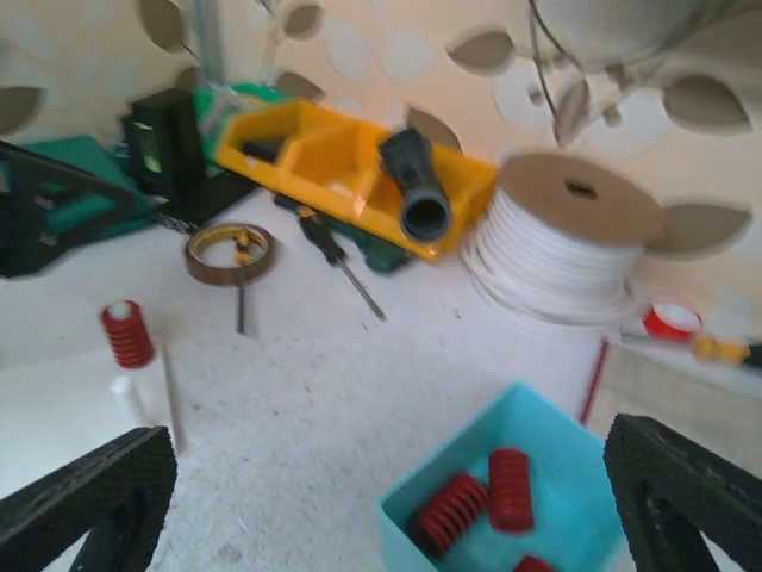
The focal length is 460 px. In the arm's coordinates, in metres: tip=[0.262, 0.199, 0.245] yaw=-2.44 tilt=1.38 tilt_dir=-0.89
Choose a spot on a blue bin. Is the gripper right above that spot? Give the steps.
Blue bin: pixel (399, 539)
Where the gripper would land: below the image
Offset right in the image ≈ 0.026 m
Offset up in the image ≈ 0.055 m
Image right, in the arm's axes = (cos(yaw), sin(yaw)) = (cos(-2.44), sin(-2.44)) = (-0.764, -0.645)
Image up, in the arm's axes = (-sin(yaw), cos(yaw)) = (0.645, -0.764)
Move = offset right · image right + offset up · image up = 0.026 · (-0.764, -0.645) + 0.055 · (0.645, -0.764) = (0.016, -0.059) m
Target = tip + move = (0.262, 0.199) + (0.016, -0.059) = (0.278, 0.140) m
Length of the move = √(0.016² + (-0.059)²) = 0.061 m
Lined up (within 0.02 m)? 0.061 ≥ 0.02, so no
